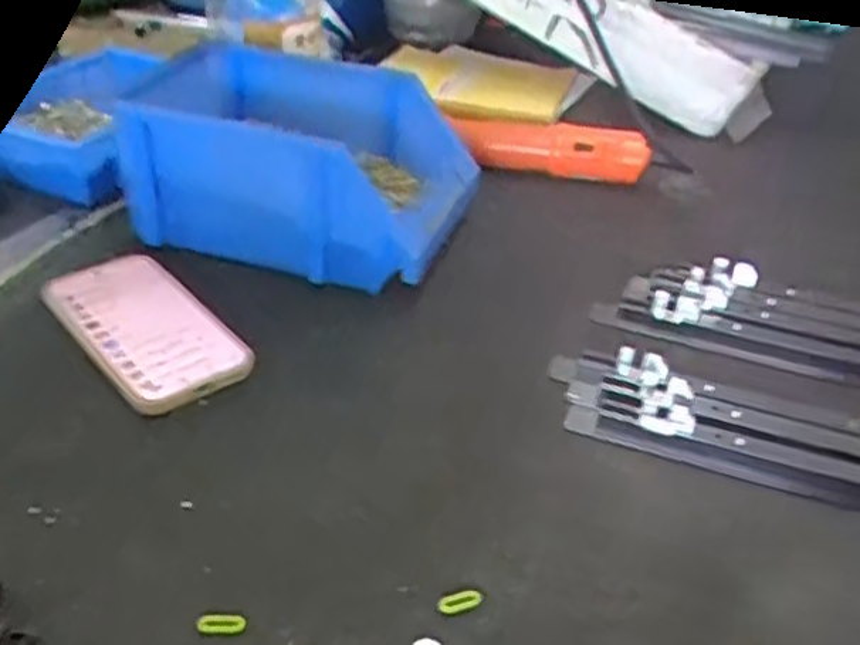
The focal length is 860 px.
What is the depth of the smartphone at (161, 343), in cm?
55.7
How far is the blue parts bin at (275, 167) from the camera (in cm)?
65.2
